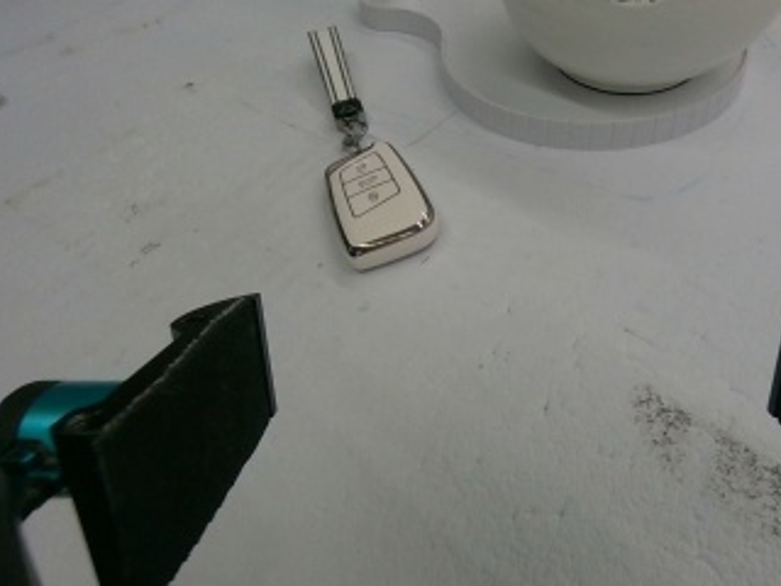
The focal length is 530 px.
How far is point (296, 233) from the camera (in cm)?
23.5
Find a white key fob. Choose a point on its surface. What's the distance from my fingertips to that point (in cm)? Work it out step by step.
Where the fingertips would meet: at (505, 323), depth ≈ 11.2 cm
White key fob: at (379, 201), depth ≈ 22.0 cm
Ahead = object depth − fingertip depth = 22.0 − 11.2 = 10.8 cm
Right of the fingertips ≈ -4.3 cm
Down from the fingertips ≈ -4.4 cm
Distance = √(ahead² + right² + down²) = √(10.8² + (-4.3)² + (-4.4)²) = 12.4 cm
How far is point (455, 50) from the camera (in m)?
0.30
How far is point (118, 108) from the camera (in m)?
0.32
